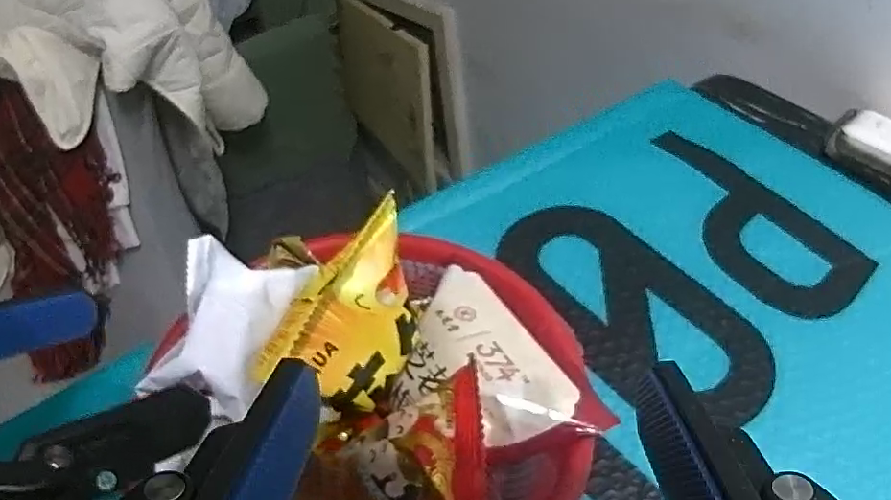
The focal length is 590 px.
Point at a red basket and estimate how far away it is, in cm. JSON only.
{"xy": [536, 490], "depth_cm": 17.5}
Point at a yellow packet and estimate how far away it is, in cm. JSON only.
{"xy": [349, 322], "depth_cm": 18.2}
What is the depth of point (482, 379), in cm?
18.6
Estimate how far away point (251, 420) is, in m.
0.091
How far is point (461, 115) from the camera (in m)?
0.933
